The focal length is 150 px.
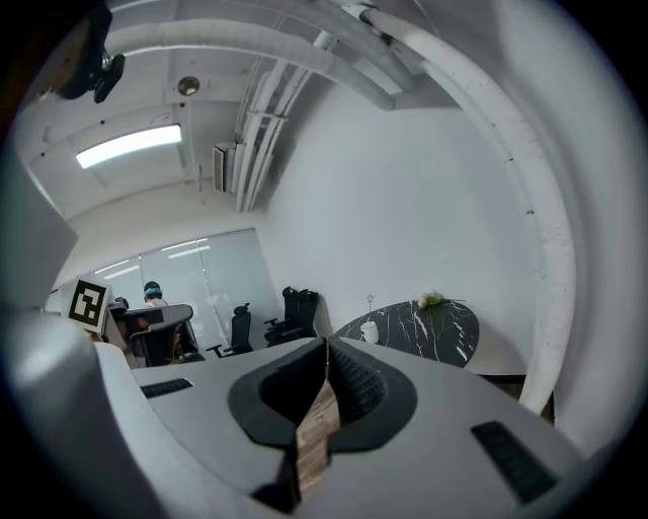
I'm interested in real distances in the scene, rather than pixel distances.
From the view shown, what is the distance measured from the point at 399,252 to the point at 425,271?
23.6 centimetres

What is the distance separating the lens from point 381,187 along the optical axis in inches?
42.42

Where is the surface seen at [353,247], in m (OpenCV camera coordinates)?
(0.274, -0.126, 1.459)

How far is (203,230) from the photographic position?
2575mm

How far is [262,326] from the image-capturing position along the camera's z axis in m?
2.777

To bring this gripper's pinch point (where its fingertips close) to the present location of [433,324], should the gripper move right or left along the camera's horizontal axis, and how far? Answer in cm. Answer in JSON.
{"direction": "right", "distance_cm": 57.7}

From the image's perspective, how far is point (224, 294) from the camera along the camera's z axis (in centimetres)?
256.0

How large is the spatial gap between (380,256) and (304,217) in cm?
123.1

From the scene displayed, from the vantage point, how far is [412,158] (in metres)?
0.831

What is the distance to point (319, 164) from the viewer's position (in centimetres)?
155.4

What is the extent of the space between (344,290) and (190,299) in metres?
2.779

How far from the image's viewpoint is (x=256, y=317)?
9.060 feet

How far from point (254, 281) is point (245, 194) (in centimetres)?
174.5

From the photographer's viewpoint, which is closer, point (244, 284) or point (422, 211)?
point (422, 211)

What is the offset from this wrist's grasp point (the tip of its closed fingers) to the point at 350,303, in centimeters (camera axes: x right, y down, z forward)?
(29.3, 42.9, 157.3)

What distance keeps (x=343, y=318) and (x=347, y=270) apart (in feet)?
2.230

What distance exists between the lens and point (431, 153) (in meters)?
0.728

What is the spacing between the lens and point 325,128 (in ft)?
4.352

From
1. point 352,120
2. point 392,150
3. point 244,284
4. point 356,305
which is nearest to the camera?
point 392,150

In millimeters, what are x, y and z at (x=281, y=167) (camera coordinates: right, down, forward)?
(-714, -1530, 2242)

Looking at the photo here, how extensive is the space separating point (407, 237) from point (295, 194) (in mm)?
1699

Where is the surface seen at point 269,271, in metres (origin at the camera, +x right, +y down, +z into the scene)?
(-1.157, 0.214, 3.076)

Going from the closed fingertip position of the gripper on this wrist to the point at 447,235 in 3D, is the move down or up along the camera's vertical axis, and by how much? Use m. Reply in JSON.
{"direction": "up", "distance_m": 0.210}

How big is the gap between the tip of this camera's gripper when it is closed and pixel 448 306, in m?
1.030

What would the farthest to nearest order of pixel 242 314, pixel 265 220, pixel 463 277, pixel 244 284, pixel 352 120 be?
pixel 265 220, pixel 244 284, pixel 242 314, pixel 352 120, pixel 463 277

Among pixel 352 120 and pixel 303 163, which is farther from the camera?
pixel 303 163

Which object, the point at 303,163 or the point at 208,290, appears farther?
the point at 208,290
